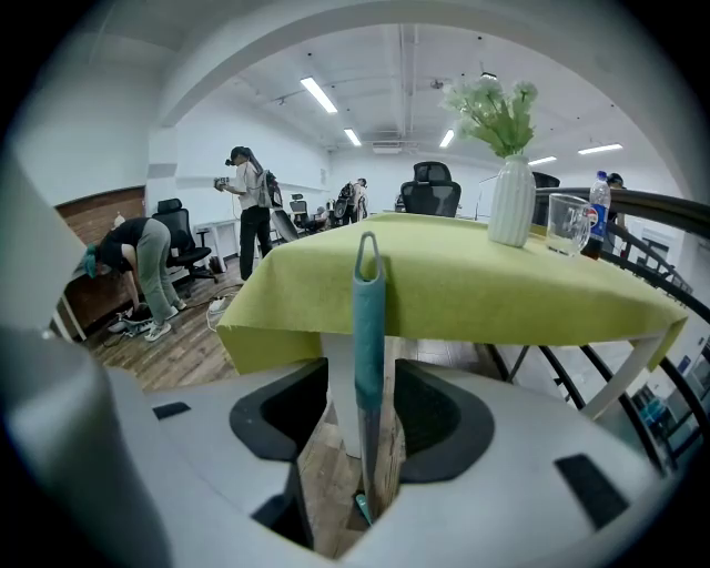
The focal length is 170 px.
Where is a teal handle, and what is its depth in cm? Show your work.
Location: (368, 293)
Endpoints: (353, 321), (384, 321)
Span in the image = 384 - 353 = 31 px
Actual span ≈ 1.9 cm
Distance = focal length * actual span / span in the image = 170 * 1.9 / 31 = 10.4 cm
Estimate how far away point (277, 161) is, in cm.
317.6
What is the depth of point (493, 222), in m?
0.198
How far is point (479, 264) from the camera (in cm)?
9.4
